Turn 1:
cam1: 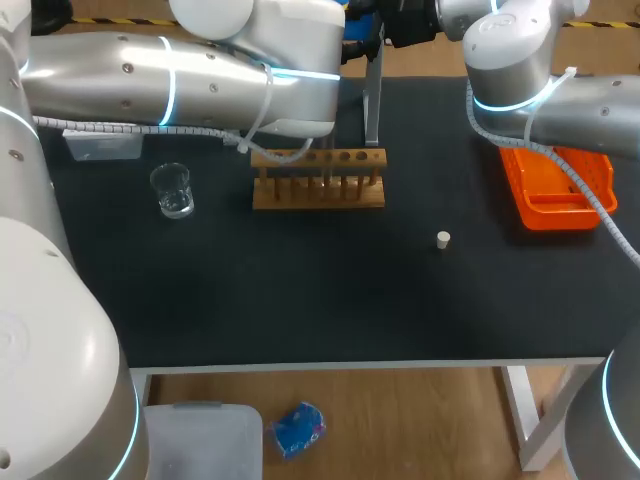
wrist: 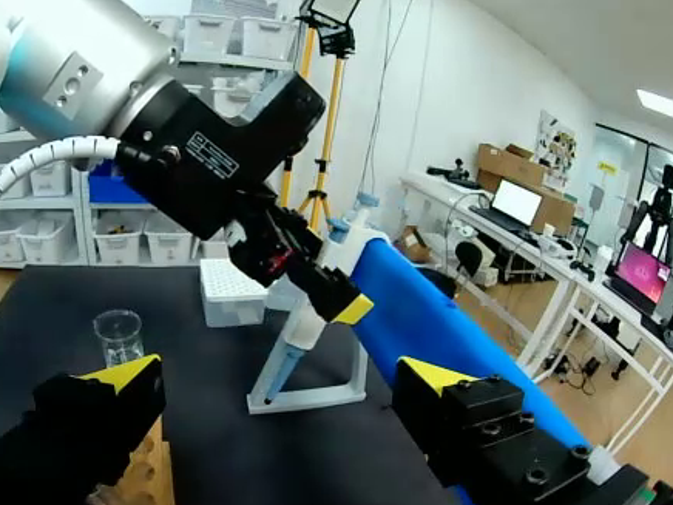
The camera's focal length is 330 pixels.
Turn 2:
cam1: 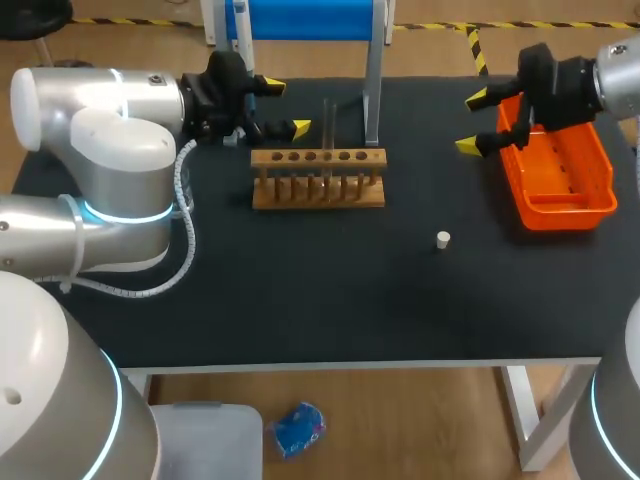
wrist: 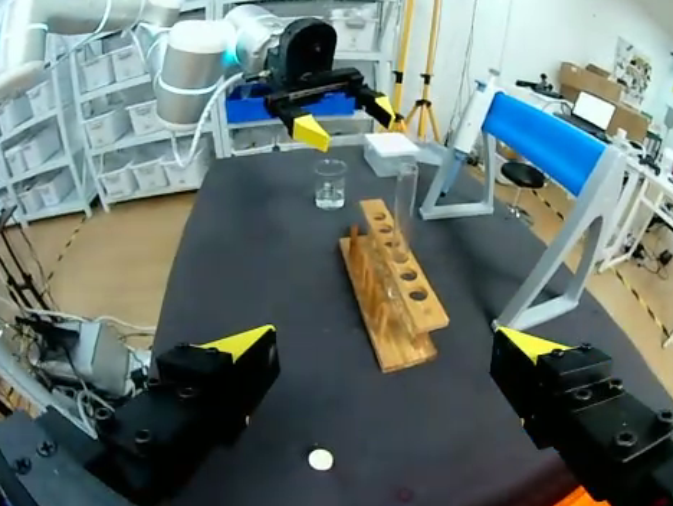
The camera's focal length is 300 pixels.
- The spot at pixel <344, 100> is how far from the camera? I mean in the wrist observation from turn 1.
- 2301 mm
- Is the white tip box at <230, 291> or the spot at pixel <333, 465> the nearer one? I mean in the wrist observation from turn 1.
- the spot at pixel <333, 465>
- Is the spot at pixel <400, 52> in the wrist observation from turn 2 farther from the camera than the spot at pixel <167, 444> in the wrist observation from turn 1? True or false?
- true
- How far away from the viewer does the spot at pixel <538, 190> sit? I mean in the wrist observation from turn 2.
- 2212 mm
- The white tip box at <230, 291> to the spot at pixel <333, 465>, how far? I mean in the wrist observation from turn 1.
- 316 mm
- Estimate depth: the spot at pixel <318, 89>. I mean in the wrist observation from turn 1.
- 2155 mm
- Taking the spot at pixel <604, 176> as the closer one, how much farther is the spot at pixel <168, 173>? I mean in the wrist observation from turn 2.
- 1690 mm
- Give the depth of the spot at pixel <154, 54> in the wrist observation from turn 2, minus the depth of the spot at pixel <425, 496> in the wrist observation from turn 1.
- 143 mm
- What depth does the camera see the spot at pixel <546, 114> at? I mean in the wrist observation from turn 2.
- 285 mm
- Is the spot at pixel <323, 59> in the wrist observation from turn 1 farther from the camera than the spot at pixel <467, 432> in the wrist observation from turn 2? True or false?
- true
